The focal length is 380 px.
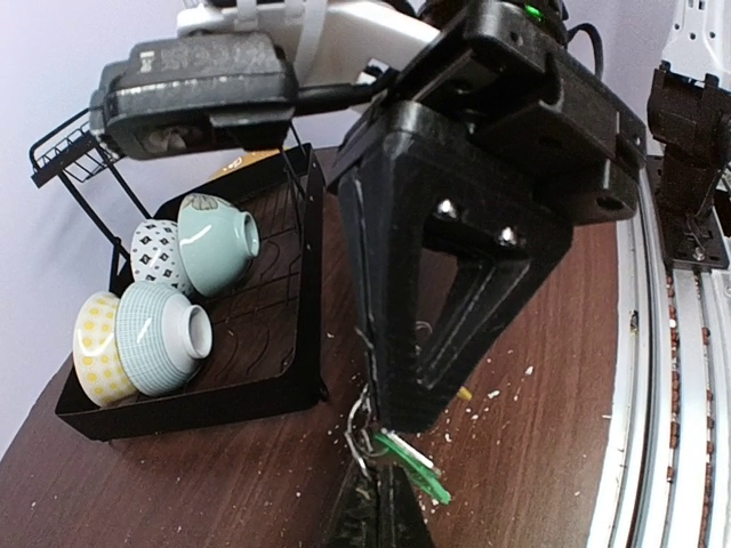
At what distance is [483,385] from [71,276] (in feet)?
2.025

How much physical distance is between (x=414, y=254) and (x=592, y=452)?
0.692 feet

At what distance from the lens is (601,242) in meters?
0.330

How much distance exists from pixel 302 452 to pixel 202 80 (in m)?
0.268

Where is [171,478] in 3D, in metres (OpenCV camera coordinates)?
(-0.184, 0.175, 0.283)

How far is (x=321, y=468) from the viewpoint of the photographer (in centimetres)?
26.1

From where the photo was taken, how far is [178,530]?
0.806ft

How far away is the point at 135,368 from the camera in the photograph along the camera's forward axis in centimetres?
27.8

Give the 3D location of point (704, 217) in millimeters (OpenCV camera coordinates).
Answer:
(328, -68, 285)

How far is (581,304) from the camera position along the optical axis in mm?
292

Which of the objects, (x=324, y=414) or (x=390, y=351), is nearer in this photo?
(x=390, y=351)

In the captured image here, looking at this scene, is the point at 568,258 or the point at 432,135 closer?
the point at 432,135

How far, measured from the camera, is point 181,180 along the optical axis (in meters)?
0.658

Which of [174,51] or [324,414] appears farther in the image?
[324,414]

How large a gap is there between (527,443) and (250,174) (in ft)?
1.720

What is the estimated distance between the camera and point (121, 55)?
0.486 metres

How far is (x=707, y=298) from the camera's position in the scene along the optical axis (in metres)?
0.247
